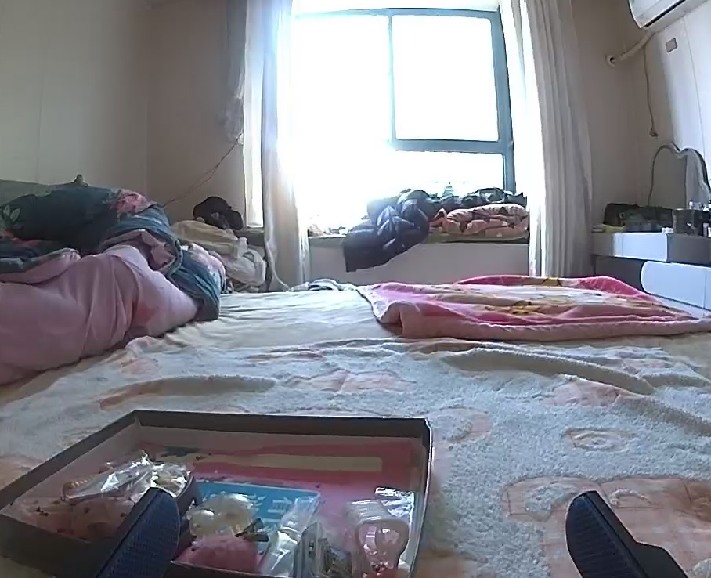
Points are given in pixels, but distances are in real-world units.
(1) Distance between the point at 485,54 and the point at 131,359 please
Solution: 11.8 feet.
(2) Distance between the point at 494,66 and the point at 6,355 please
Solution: 12.2 feet.
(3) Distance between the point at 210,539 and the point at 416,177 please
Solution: 11.2 feet.
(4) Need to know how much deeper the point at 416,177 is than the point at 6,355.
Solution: 9.1 feet.
